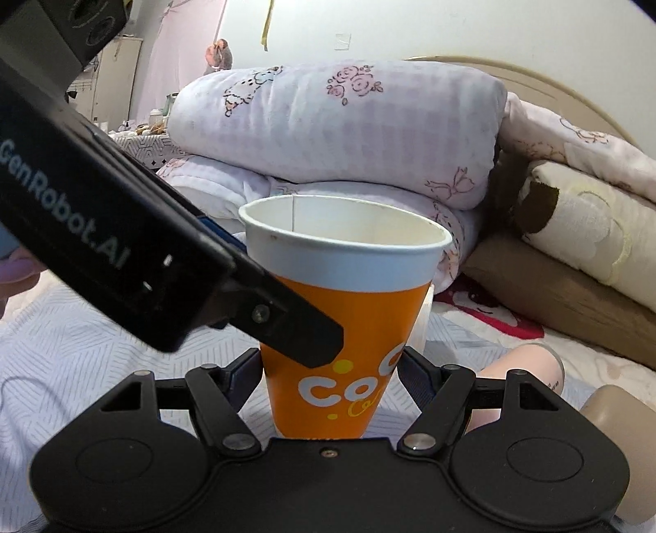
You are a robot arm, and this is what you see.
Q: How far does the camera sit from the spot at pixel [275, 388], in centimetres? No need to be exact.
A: 12 centimetres
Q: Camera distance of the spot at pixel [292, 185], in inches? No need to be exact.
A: 18 inches
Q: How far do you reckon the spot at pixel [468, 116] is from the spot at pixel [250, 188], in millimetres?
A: 353 millimetres
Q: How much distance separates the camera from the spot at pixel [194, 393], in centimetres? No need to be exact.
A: 7 centimetres
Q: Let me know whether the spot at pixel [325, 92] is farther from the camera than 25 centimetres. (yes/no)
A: yes
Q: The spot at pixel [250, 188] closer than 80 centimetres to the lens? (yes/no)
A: yes
